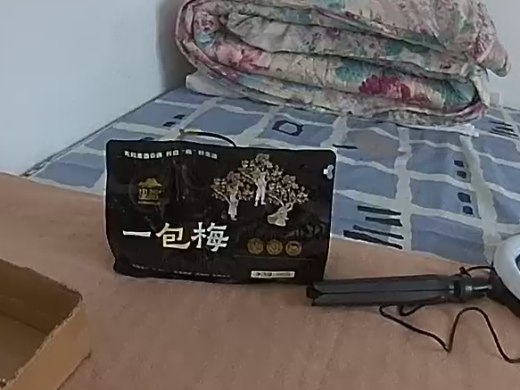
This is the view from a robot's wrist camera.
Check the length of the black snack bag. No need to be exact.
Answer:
around 235 millimetres
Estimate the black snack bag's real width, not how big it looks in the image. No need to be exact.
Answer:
Approximately 146 millimetres.
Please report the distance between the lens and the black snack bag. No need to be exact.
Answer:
Depth: 566 millimetres.
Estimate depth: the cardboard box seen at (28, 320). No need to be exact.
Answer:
It's about 499 millimetres away.
